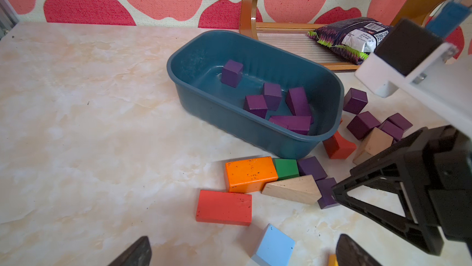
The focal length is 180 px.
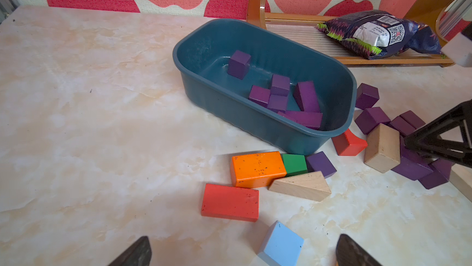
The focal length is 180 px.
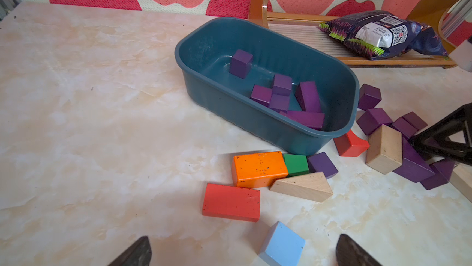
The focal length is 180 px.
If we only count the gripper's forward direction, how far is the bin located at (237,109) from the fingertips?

16.0 cm

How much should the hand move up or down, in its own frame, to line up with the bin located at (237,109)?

1.5 cm up

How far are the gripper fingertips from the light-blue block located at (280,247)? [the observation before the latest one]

8.7 cm

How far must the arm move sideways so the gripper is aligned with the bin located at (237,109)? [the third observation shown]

0.5 cm left

